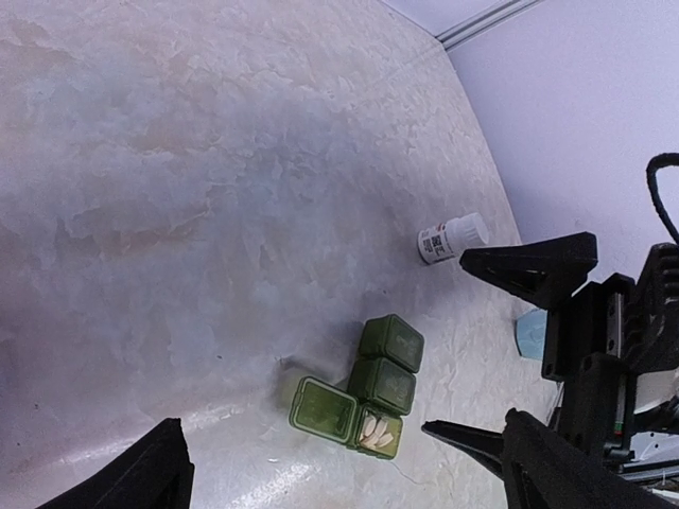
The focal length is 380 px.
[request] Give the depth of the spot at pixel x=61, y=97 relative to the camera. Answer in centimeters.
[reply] 13.7 cm.
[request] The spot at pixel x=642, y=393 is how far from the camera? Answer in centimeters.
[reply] 12.8 cm.
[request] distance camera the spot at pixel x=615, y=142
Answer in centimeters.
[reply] 52.5 cm.
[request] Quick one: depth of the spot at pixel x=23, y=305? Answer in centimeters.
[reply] 11.1 cm.
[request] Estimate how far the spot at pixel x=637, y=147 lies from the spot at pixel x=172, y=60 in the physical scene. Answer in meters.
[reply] 0.702 m.
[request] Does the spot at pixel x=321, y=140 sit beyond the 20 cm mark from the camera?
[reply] Yes.
